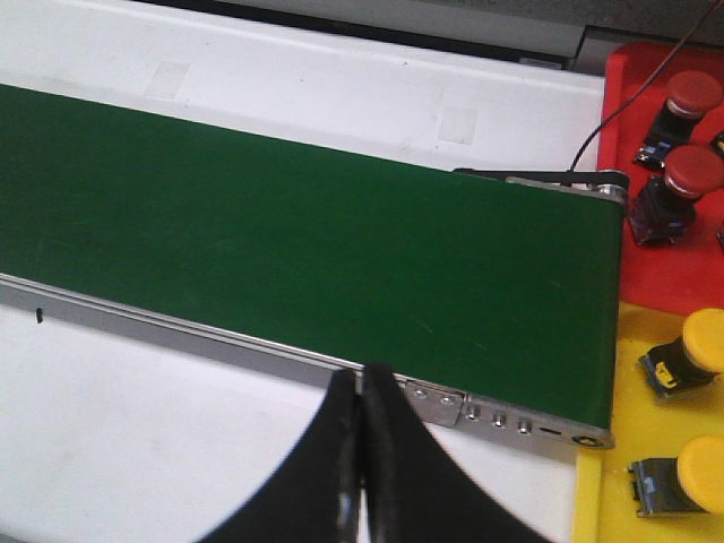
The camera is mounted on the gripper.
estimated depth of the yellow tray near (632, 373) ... 15 in
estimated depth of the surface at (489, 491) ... 14 in
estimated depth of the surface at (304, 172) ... 15 in
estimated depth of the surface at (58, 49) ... 22 in
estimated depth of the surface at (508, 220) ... 14 in
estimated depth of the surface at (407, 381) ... 12 in
